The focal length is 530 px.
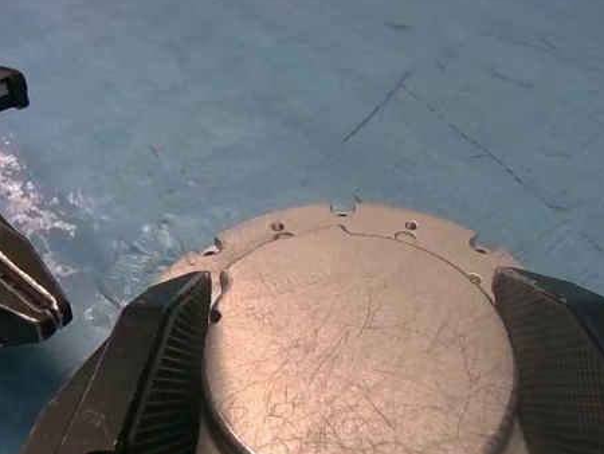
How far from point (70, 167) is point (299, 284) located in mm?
145

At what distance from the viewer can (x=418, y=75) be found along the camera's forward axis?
25.0 centimetres

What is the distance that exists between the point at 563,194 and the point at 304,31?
16.2 cm

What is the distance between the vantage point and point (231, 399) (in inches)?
3.47

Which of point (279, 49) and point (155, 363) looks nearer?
point (155, 363)

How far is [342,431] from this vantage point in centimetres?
8.3

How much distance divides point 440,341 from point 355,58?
0.20m

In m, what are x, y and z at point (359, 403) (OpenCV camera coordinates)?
(0.009, 0.029, 0.087)

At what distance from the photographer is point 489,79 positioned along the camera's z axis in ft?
0.80

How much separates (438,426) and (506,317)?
0.03m

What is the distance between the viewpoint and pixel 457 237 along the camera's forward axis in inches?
4.81

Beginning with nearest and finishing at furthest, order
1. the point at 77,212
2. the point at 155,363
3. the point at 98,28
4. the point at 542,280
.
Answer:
1. the point at 155,363
2. the point at 542,280
3. the point at 77,212
4. the point at 98,28

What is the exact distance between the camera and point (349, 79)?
248 millimetres

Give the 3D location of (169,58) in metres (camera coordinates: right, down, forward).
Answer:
(-0.068, -0.087, 0.272)

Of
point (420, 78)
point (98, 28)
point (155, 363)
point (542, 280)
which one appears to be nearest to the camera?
point (155, 363)

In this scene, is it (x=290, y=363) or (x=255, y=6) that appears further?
(x=255, y=6)

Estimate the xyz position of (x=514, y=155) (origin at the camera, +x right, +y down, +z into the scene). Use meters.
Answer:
(0.082, -0.028, 0.206)

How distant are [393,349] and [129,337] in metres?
0.05

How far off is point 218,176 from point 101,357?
13.7cm

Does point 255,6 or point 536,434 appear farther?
point 255,6

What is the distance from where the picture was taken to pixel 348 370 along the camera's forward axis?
0.301 ft

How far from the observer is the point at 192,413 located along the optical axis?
0.09 m

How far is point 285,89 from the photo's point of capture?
245mm
